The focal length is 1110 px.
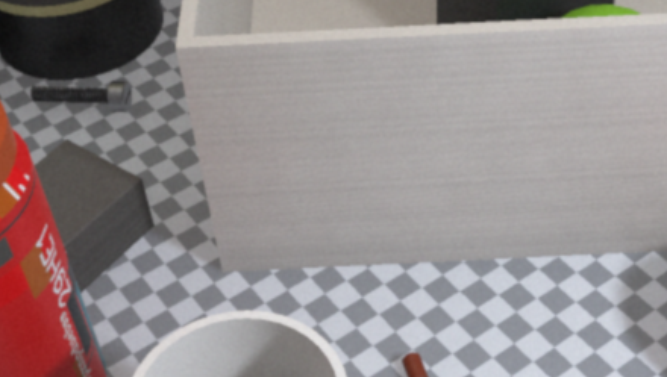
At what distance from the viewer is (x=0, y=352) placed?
361mm

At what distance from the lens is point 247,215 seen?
44.1cm

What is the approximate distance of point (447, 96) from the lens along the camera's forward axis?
1.300 feet

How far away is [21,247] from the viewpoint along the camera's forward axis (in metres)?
0.344

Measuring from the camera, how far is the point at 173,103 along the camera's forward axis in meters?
0.542

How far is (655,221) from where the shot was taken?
0.446 meters

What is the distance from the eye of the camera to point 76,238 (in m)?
0.445

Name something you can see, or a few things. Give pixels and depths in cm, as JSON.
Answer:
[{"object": "bolt", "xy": [96, 96], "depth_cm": 53.5}]

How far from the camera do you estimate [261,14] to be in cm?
58.3
